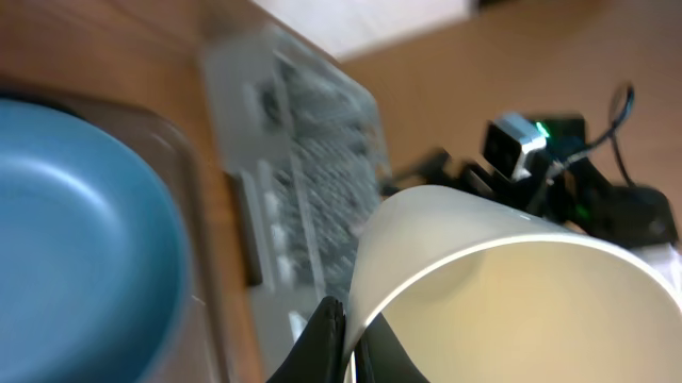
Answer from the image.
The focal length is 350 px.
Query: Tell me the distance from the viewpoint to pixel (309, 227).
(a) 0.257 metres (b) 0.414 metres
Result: b
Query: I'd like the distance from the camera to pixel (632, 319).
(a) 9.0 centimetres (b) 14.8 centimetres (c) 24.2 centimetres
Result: a
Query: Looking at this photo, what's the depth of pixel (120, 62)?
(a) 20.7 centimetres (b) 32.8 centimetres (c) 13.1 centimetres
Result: b
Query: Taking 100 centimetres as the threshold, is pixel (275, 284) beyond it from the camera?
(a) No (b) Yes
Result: a
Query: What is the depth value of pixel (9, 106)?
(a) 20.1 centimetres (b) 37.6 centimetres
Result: a
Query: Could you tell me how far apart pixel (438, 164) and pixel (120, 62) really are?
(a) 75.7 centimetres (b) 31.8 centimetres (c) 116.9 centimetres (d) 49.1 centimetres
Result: b
